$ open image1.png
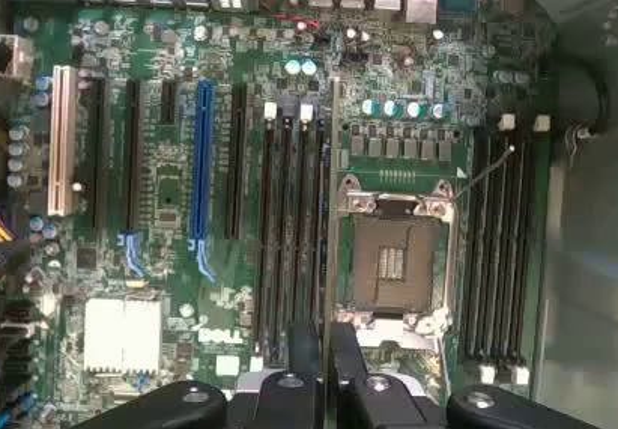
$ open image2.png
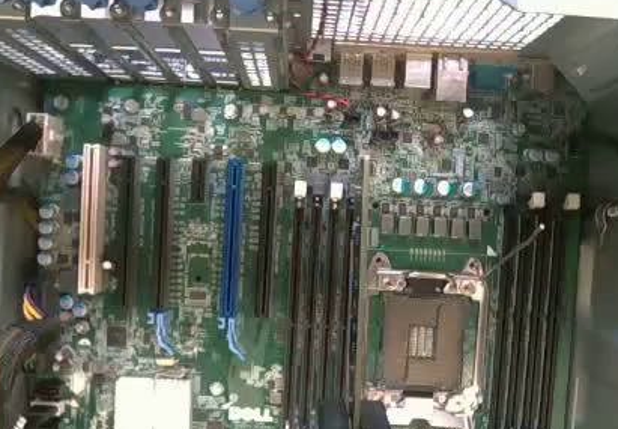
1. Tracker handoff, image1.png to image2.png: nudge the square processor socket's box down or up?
Down.
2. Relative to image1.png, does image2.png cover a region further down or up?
Up.
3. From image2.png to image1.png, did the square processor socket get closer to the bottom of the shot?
No.
